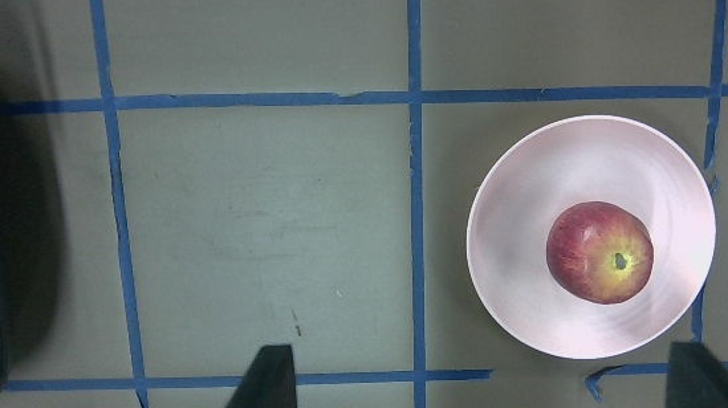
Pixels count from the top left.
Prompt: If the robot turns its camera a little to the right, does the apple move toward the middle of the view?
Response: yes

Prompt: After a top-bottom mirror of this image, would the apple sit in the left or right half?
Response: right

